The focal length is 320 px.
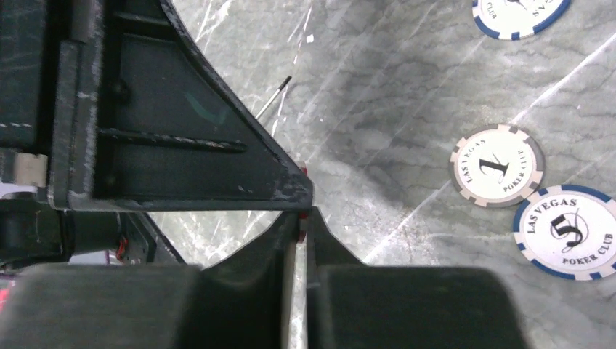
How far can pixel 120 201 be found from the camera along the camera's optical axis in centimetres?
9.7

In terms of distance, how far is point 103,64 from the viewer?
9.3cm

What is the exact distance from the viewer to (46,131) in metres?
0.091

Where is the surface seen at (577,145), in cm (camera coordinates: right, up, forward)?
(11.1, 1.1, 13.1)

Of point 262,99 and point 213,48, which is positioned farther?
point 213,48

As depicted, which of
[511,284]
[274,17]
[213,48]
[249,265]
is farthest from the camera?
[213,48]

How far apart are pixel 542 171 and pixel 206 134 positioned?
0.466 feet

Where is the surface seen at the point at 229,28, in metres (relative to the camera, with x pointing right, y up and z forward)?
(-0.078, 0.134, 0.291)

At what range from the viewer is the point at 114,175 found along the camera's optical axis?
0.333 ft

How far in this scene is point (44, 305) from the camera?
31 millimetres

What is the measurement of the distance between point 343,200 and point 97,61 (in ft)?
0.503

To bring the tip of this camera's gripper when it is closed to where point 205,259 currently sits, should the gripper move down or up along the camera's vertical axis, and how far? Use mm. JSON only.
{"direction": "down", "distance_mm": 69}

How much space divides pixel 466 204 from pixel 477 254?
0.025 meters

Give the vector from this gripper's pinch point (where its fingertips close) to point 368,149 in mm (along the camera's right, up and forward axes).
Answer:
(40, 33, 48)

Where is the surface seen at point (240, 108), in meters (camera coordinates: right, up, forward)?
(-0.027, 0.024, 0.117)

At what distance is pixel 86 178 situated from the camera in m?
0.089

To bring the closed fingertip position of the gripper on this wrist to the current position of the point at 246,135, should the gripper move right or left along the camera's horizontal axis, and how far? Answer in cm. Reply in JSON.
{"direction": "left", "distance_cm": 2.0}

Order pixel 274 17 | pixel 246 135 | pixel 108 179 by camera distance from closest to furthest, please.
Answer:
pixel 108 179 → pixel 246 135 → pixel 274 17

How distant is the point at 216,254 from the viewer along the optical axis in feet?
1.007

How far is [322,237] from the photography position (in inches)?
4.02

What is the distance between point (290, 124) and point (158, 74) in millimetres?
137

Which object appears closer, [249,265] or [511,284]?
[249,265]

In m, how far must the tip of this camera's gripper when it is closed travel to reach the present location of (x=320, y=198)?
0.073

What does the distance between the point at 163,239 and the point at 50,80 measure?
328 millimetres

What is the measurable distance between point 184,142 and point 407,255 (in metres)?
0.135

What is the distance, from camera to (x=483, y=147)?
15.3 cm

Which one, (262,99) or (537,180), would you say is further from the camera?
(262,99)
